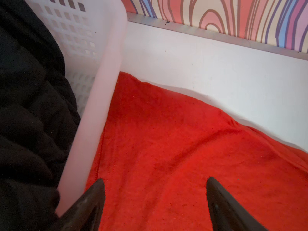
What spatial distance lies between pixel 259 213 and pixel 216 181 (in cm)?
18.6

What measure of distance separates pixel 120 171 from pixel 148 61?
0.17 metres

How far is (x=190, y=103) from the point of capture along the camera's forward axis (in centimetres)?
21.7

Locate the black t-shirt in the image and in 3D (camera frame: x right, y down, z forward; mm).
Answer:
(7, 120), at (-111, 3, 97)

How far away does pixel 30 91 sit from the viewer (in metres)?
0.13

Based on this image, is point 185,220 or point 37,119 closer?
point 37,119

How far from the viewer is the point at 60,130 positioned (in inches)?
5.82

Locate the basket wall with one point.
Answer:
(91, 120)

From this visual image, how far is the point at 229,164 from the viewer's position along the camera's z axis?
8.10 inches

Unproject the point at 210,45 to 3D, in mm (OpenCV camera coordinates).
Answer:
(109, -127, 249)

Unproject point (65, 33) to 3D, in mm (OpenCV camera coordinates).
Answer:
(-111, -97, 160)

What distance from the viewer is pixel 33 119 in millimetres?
109

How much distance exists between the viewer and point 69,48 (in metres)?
0.18

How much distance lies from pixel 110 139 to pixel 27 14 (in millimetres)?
163

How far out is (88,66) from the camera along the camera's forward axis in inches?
7.80

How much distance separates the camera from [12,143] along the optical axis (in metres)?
0.08

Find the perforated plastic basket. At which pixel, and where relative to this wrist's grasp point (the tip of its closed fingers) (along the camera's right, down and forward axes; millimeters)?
(96, 100), offset (-43, -60, 4)

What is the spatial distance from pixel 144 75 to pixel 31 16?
0.487 ft

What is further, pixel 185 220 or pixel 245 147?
pixel 245 147
